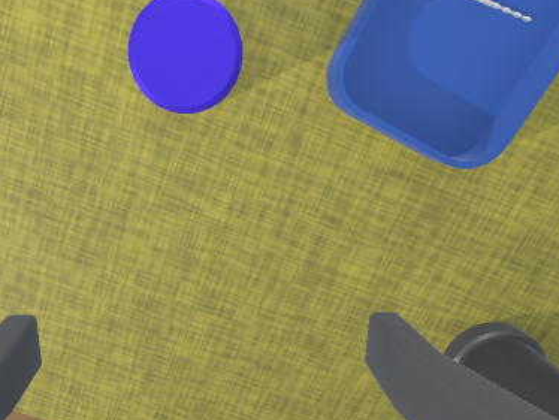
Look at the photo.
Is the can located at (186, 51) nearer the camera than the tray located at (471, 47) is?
Yes.
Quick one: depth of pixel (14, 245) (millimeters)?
The camera is 396 mm from pixel (14, 245).
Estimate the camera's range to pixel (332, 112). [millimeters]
About 404 mm.
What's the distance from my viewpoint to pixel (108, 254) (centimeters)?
Approximately 41 cm.
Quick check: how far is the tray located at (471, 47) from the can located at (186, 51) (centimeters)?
approx 25 cm
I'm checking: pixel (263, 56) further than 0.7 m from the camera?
No.
